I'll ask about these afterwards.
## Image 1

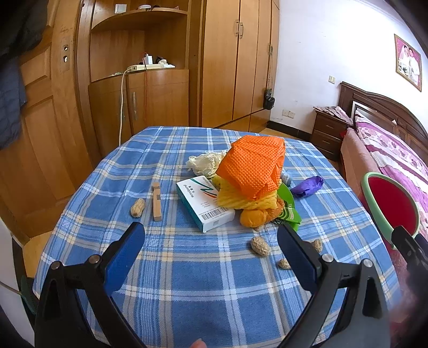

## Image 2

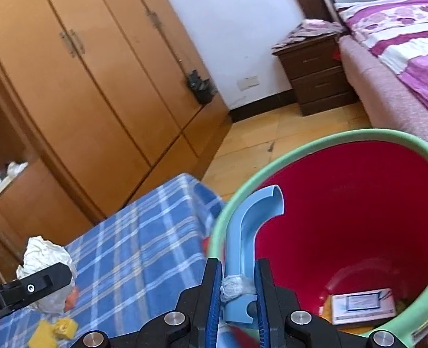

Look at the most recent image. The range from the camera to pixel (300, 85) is one thousand six hundred eighty-seven millimetres.
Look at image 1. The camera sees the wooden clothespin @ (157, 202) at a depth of two hundred twenty-eight millimetres.
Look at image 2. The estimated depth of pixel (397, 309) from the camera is two hundred fifty-seven millimetres.
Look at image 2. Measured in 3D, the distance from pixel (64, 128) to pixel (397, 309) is one thousand one hundred fifty-six millimetres.
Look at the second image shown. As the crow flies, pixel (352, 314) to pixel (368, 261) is one hundred twelve millimetres.
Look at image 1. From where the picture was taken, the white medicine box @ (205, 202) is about two hundred eighteen millimetres away.
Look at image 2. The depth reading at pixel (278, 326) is sixty-six millimetres.
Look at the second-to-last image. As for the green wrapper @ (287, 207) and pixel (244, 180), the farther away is the green wrapper @ (287, 207).
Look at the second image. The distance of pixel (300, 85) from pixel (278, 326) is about one thousand eight hundred thirty-five millimetres.
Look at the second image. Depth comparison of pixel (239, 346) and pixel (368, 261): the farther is pixel (368, 261).
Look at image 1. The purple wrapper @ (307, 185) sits two hundred fifty-seven millimetres from the camera.
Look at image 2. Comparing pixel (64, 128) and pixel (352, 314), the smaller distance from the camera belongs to pixel (352, 314).
